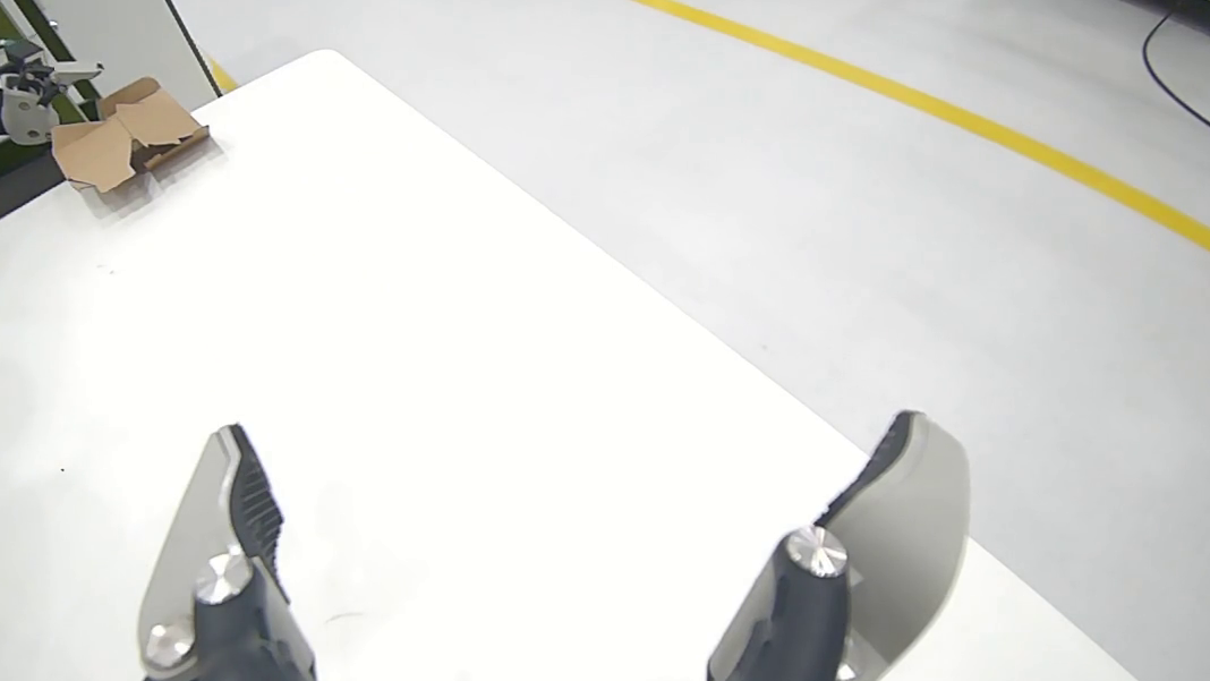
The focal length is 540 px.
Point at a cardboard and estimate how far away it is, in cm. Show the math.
Location: (141, 129)
Edge pixels: (61, 169), (178, 104)
Span in pixels = sqrt((178 - 61)^2 + (169 - 104)^2) = 134 px
True span: about 13.9 cm
Distance from the camera = focal length * true span / span in pixels = 540 * 13.9 / 134 = 56.0 cm
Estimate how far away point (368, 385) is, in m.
0.388
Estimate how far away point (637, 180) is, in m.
1.374
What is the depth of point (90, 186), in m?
0.569
